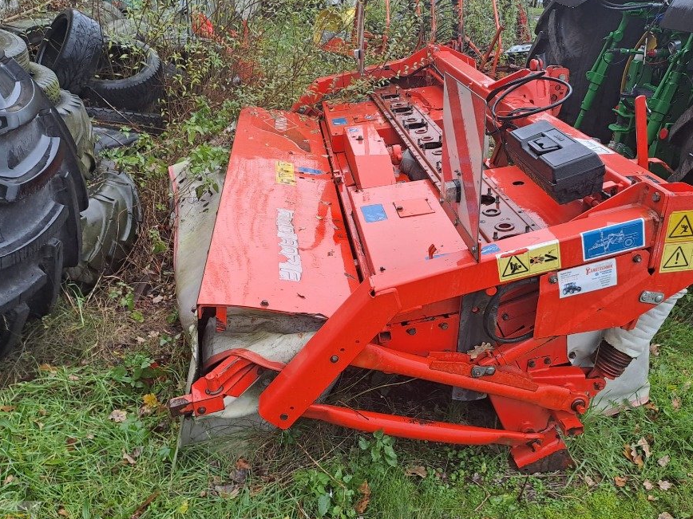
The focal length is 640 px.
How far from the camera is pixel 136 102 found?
12.3 ft

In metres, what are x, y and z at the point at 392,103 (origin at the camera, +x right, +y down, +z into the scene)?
(0.26, -0.87, 3.52)

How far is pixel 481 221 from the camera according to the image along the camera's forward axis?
6.89 feet

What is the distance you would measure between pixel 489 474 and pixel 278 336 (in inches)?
32.1

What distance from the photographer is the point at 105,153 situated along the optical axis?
303 cm

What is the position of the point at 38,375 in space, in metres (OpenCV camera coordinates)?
(-1.06, 0.40, 2.22)

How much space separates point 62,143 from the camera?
6.54 feet

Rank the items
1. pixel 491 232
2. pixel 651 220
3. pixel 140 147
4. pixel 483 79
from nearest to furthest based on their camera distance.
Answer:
pixel 651 220 → pixel 491 232 → pixel 483 79 → pixel 140 147

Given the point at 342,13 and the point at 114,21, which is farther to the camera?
the point at 342,13

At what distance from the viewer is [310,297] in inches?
75.5

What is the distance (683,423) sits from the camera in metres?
2.22

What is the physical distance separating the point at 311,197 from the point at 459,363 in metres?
0.99

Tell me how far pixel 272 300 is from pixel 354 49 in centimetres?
288

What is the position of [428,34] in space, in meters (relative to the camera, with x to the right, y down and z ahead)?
(0.74, -2.04, 5.72)

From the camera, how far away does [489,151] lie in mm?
3018

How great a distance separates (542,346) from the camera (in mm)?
1895

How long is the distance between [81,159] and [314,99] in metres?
1.38

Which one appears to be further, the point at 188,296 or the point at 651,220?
the point at 188,296

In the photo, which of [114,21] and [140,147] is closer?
[140,147]

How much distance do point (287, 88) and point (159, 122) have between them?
801 millimetres

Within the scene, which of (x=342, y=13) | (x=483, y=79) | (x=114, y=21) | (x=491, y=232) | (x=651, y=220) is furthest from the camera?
(x=342, y=13)

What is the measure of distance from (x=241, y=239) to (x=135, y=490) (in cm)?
83

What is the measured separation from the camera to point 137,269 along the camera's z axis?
9.07ft
